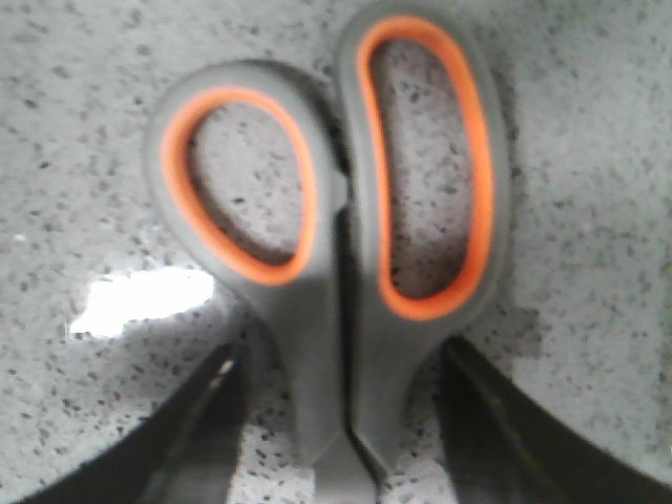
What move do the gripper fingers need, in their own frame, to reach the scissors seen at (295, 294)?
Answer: 1.0cm to the left, 2.0cm up and 0.3cm forward.
